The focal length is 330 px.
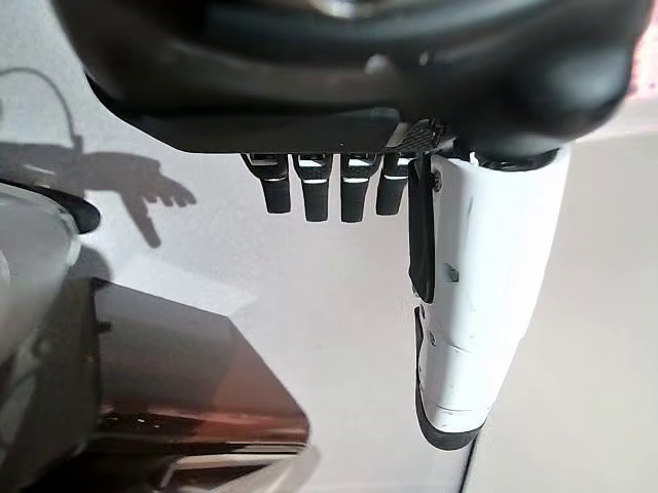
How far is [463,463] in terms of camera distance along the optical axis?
158.7 cm

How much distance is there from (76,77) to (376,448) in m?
1.331

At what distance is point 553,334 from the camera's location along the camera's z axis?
1.546 m

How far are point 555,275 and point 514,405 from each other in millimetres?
659

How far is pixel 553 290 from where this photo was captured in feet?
5.366

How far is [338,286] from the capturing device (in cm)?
100.4

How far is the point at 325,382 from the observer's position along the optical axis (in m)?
0.999

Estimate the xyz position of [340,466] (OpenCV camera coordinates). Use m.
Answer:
(0.009, 0.730, 1.079)

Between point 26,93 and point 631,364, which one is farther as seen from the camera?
point 631,364

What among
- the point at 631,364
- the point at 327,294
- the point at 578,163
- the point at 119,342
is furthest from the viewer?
the point at 578,163

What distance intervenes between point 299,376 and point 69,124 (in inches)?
30.08

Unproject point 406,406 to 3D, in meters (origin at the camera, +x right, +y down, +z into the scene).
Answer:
(0.268, 0.645, 1.304)

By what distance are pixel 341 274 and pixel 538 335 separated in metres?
1.139

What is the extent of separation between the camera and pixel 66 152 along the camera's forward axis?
1.815ft

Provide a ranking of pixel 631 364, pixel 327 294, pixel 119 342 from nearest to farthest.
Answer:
pixel 119 342
pixel 327 294
pixel 631 364

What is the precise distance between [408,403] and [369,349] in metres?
0.375

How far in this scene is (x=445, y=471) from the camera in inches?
60.28

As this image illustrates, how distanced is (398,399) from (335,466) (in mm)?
330

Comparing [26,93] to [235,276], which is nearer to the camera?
[26,93]

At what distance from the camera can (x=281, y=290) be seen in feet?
2.839

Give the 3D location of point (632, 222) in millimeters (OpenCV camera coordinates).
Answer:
(1441, -91, 1626)

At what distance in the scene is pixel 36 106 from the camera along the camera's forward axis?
0.527 m

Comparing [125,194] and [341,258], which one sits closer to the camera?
[125,194]
